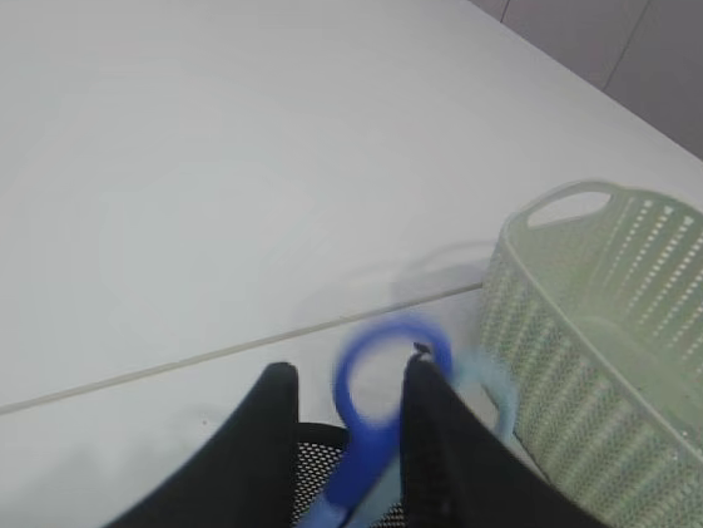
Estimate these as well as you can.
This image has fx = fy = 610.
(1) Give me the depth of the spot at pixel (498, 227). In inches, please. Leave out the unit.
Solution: 18.5
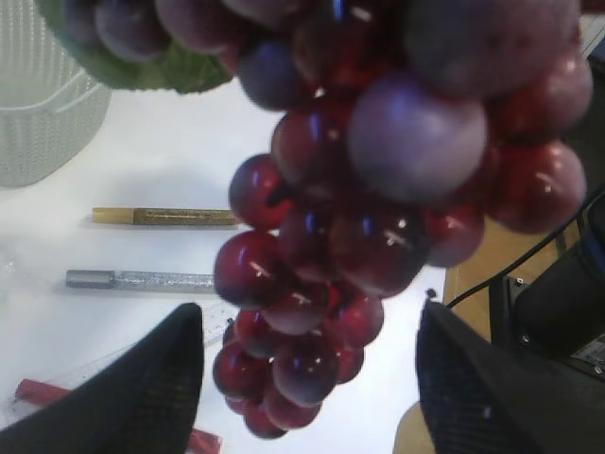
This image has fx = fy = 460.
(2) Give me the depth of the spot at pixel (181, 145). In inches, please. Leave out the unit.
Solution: 19.5
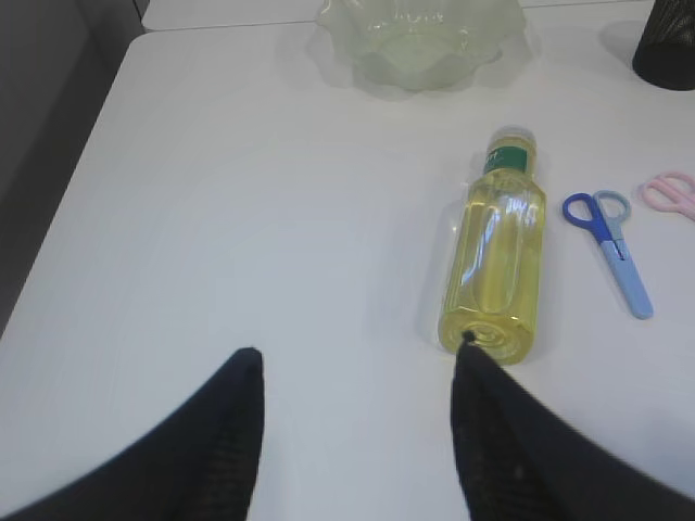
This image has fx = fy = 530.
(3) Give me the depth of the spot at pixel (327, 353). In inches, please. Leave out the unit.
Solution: 15.3
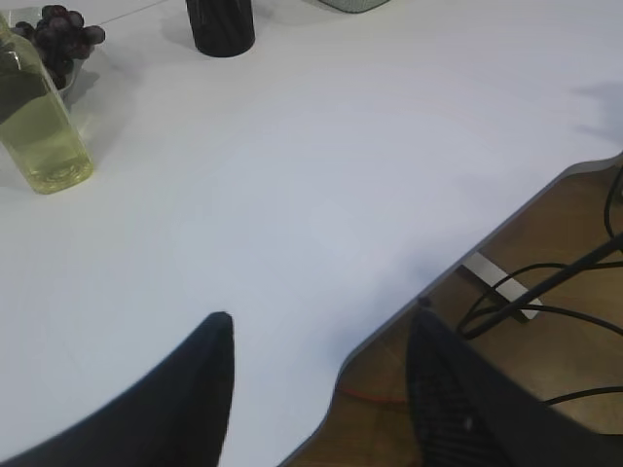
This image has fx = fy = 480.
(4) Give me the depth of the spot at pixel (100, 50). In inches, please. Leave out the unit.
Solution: 24.7
